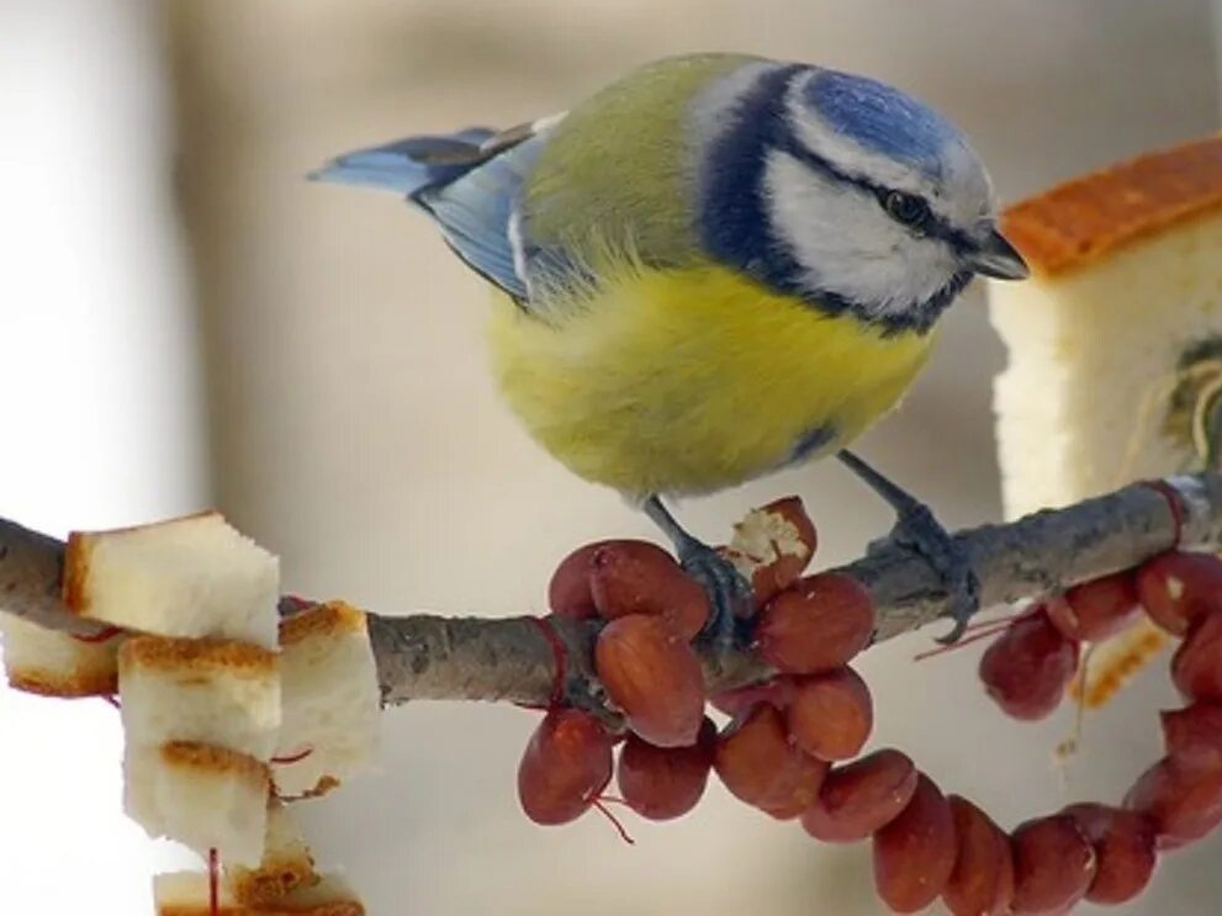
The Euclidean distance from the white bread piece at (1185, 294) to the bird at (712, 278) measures 8 cm.
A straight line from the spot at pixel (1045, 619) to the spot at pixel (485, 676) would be 11 cm long.
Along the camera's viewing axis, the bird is 47 cm out.
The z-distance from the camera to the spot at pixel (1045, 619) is 47 cm.
